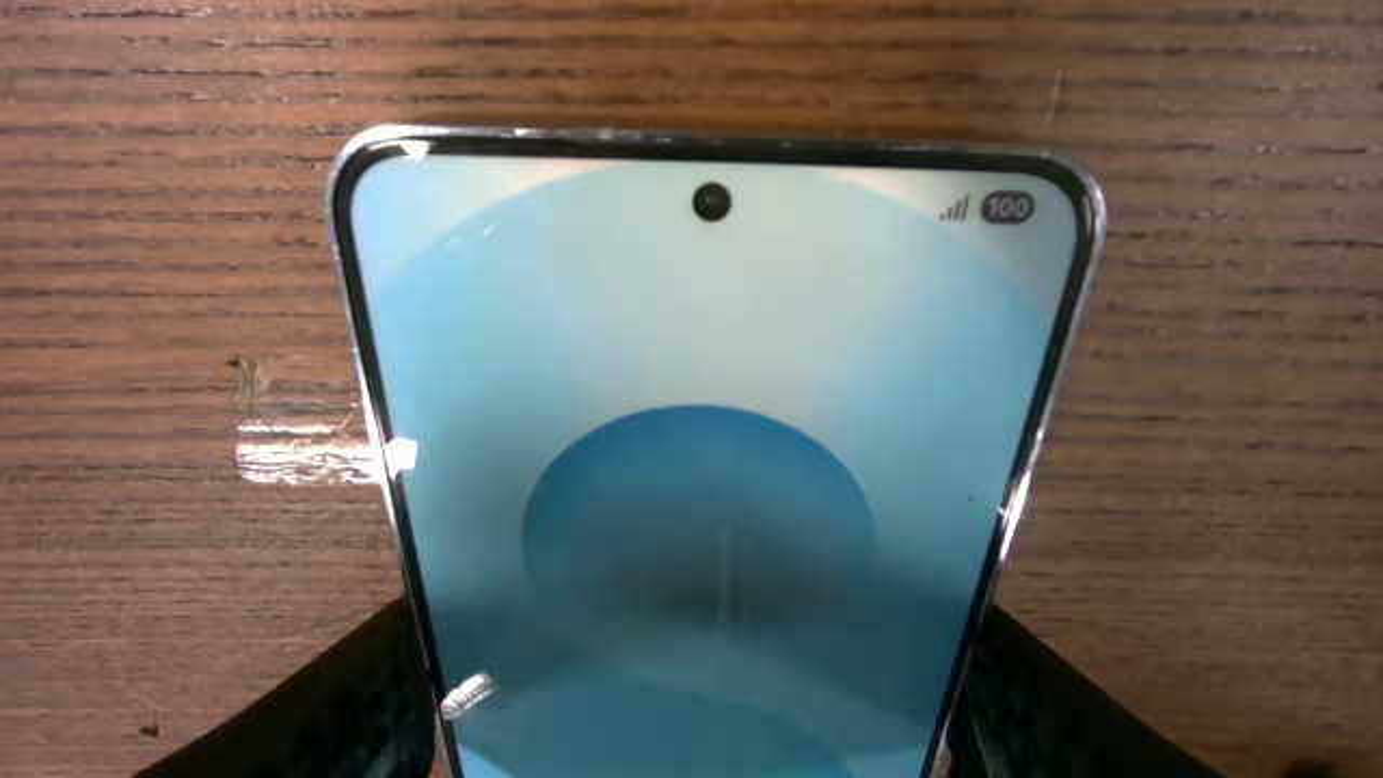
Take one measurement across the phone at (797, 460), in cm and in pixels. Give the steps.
Real span ≈ 6.9 cm
Edge pixels: (380, 450), (1028, 467)
Apparent span = √((1028 − 380)² + (467 − 450)²) = 648 px
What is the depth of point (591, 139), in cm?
6.4
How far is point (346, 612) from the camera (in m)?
0.096
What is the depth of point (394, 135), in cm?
6.7
